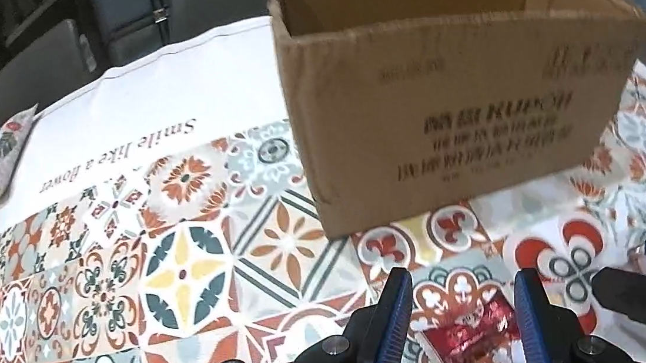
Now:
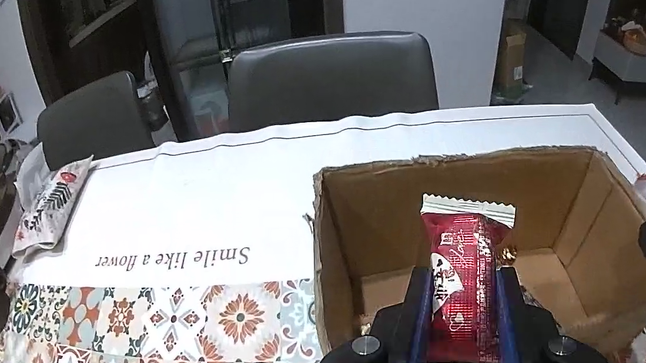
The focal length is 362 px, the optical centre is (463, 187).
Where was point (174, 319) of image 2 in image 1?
[115, 205]
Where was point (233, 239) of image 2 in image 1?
[178, 117]
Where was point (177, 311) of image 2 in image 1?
[119, 196]
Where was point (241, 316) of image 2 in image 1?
[186, 177]
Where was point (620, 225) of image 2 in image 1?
[572, 8]
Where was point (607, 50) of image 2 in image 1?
out of view
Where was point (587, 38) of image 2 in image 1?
out of view
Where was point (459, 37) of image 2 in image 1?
out of view
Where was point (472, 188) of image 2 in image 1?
out of view
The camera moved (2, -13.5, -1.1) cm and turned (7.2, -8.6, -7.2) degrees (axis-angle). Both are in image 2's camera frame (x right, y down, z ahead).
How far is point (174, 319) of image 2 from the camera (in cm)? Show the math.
Same point in image 1: (115, 205)
Lens distortion: too large to triangulate
Depth ≈ 27.8 cm
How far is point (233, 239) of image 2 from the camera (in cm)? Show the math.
Same point in image 1: (178, 117)
Lens distortion: too large to triangulate
Depth ≈ 36.8 cm
